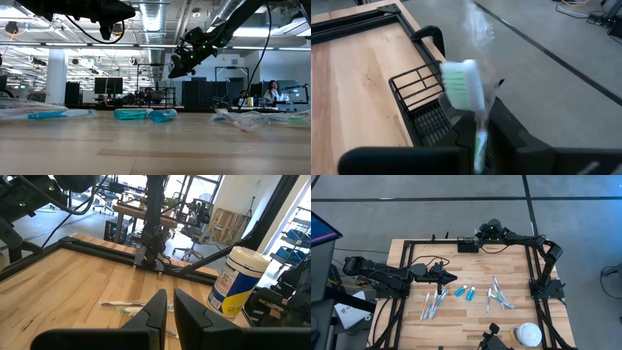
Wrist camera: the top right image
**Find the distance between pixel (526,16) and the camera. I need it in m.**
2.207 metres

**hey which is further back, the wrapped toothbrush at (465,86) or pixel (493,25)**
pixel (493,25)

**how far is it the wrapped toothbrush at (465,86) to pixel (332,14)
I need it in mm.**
660 millimetres

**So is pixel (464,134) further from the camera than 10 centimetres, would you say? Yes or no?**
no

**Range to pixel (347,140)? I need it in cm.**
25.4 centimetres

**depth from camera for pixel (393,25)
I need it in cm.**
47.2 centimetres

